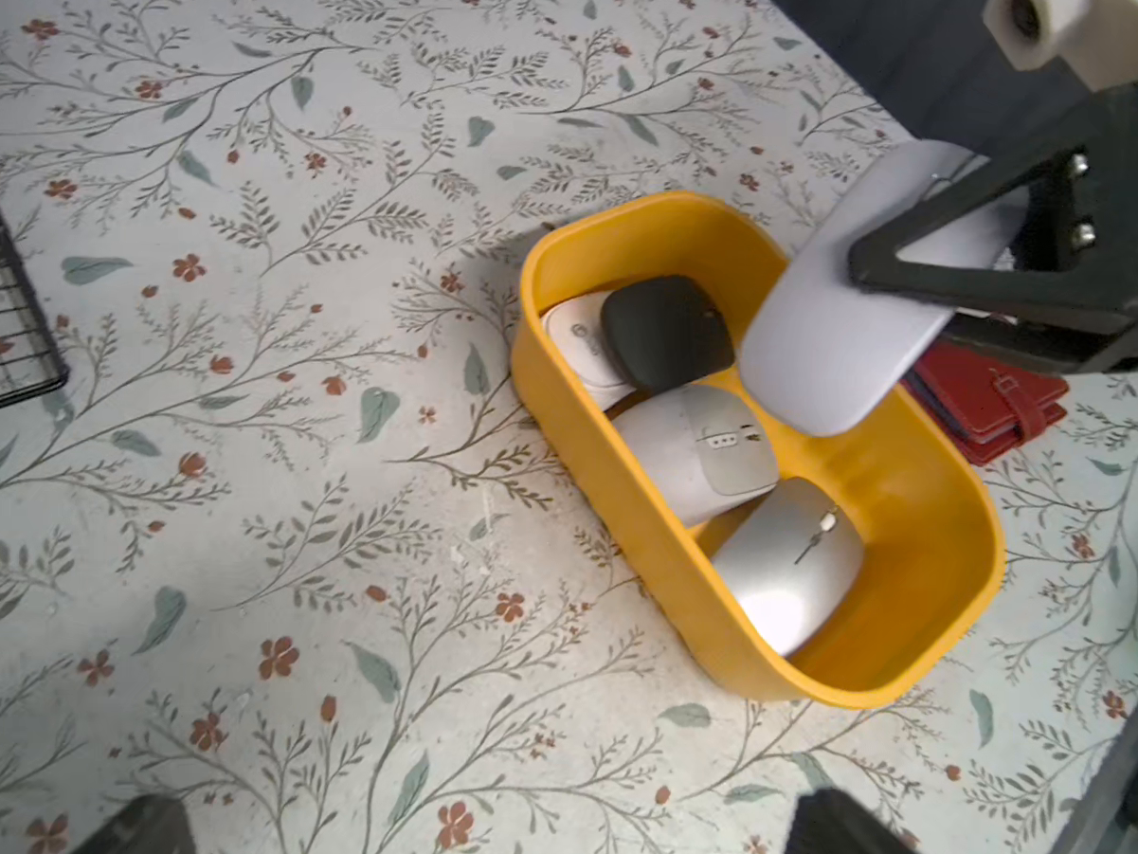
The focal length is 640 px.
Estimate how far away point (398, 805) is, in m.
0.253
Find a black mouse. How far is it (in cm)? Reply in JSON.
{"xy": [665, 333], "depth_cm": 32.8}
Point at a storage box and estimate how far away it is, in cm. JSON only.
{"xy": [854, 687], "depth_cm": 26.2}
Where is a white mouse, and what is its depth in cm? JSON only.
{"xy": [705, 459], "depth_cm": 30.9}
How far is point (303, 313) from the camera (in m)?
0.344
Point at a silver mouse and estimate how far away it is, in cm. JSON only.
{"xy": [788, 564], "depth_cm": 30.6}
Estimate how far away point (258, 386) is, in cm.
31.9
